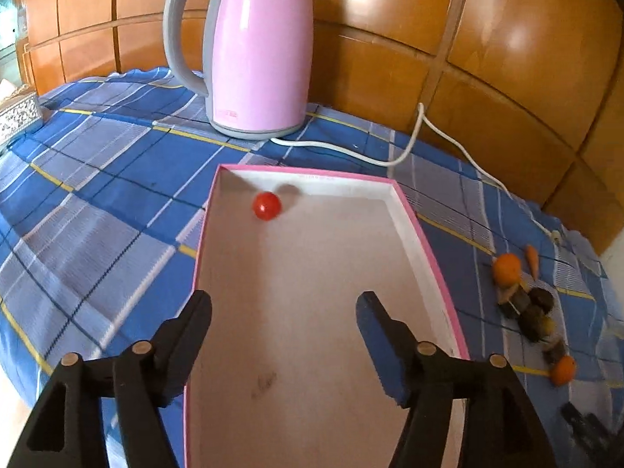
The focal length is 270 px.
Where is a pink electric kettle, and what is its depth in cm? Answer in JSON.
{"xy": [257, 48], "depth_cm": 25.5}
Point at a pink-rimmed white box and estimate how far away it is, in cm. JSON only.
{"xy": [343, 246], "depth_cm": 23.3}
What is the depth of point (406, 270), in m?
0.22
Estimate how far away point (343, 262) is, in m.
0.22
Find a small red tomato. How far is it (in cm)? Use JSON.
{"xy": [267, 206], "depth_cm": 23.0}
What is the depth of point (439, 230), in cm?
27.6
